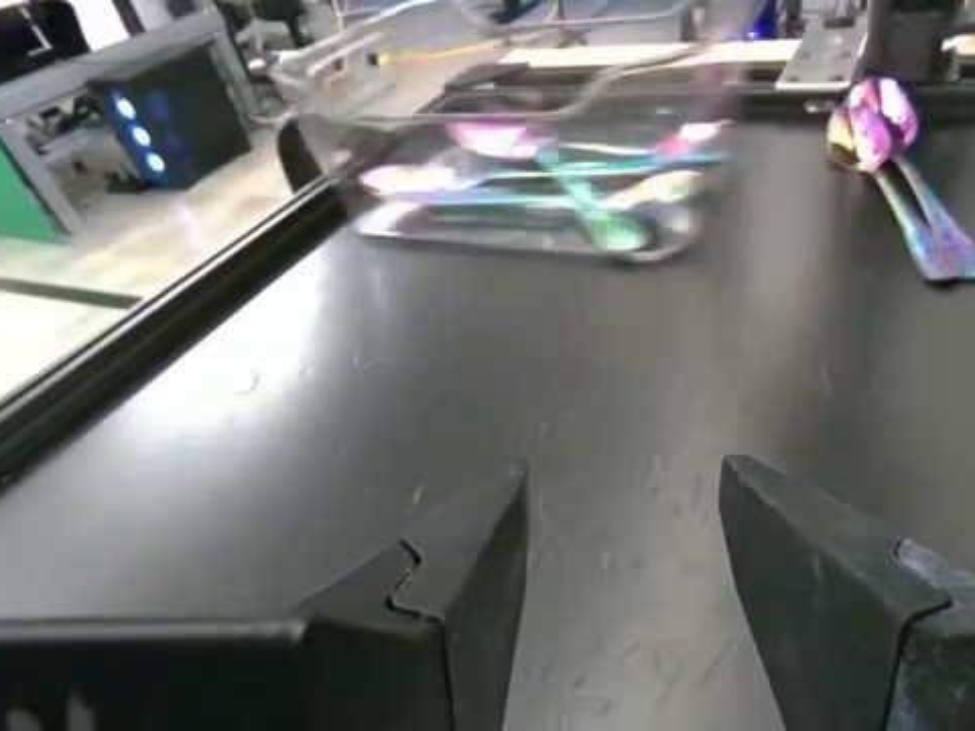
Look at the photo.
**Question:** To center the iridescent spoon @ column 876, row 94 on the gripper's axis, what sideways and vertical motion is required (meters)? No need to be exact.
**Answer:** 0.17m to the right, 0.08m up

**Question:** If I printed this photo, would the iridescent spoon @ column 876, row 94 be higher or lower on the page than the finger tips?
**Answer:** higher

